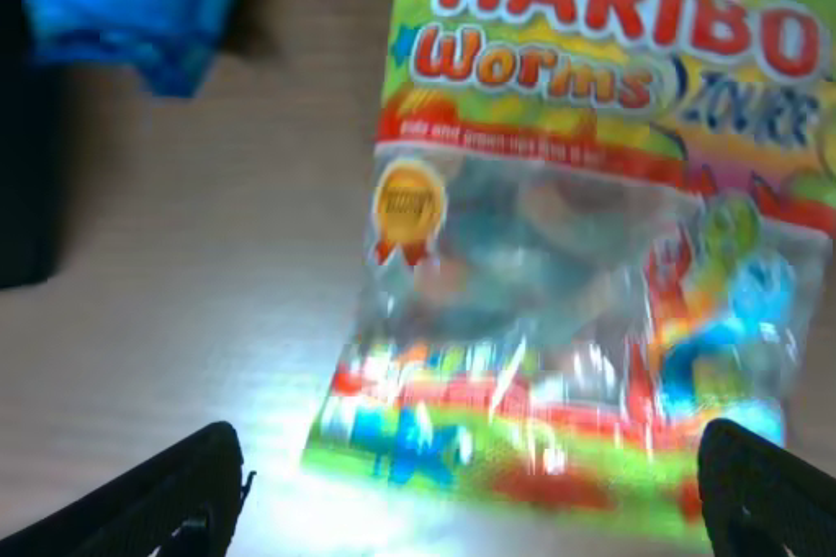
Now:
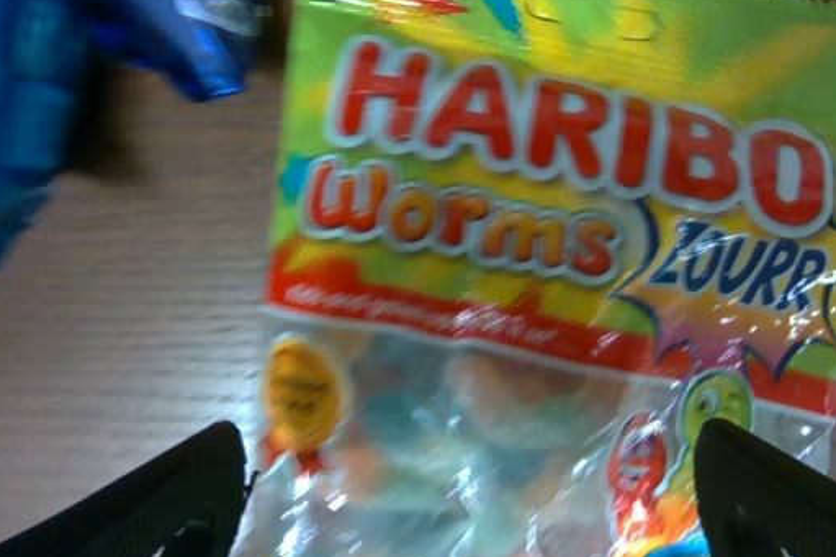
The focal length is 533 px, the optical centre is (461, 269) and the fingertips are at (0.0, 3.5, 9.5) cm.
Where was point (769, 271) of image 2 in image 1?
[773, 111]
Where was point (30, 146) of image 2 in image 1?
[209, 15]
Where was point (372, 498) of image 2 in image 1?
[459, 292]
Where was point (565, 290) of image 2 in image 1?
[613, 121]
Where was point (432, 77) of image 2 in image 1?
out of view
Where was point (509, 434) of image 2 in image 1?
[568, 238]
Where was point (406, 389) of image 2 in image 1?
[489, 202]
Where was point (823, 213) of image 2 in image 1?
[817, 68]
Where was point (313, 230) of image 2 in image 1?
[421, 78]
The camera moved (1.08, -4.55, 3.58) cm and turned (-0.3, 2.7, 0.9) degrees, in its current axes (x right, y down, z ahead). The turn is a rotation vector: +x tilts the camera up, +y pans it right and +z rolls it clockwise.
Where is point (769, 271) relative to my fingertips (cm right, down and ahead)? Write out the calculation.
Match in image 1: (773, 111)
Lens distortion: small
With the camera's turn undone = (773, 111) rotated by (0.3, -2.7, -0.9) degrees = (738, 107)
Disparity in y = 107 - 271 = -164 px
Pixels from centre = 107 - 269 = -162 px
Depth = (focal length * move down - pixels from centre * move ahead) / disparity = (533 * (-4.55) - (-162) * 3.58) / (-164) = (-2425.15 - (-579.96)) / (-164) = -1845.19 / (-164) = 11.3 cm
Right of the camera = (x - centre x) * depth / focal length = (769 - 461) * 11.3 / 533 = 6.5 cm
Down from the camera = (y - centre y) * depth / focal length = (271 - 269) * 11.3 / 533 = 0.0 cm
Offset = (right, down, depth) - fingertips = (6.5, 0.0, 11.3) - (0.0, 3.5, 9.5) = (6.5, -3.5, 1.8) cm
Would the fingertips close on that exact spot? no
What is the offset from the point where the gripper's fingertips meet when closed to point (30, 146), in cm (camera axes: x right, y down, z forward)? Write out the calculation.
Match in image 1: (209, 15)
Lens distortion: small
With the camera's turn undone = (209, 15) rotated by (0.3, -2.7, -0.9) degrees = (173, 10)
Disparity in x = 173 - 30 = 143 px
Pixels from centre = 173 - 461 = -288 px
Depth = (focal length * move right - pixels from centre * move ahead) / disparity = (533 * 1.08 - (-288) * 3.58) / 143 = (575.64 - (-1031.04)) / 143 = 1606.68 / 143 = 11.2 cm
Right of the camera ~ -9.2 cm
Down from the camera ~ -2.6 cm
Offset = (right, down, depth) - fingertips = (-9.2, -2.6, 11.2) - (0.0, 3.5, 9.5) = (-9.2, -6.1, 1.7) cm
Would the fingertips close on that exact spot? no
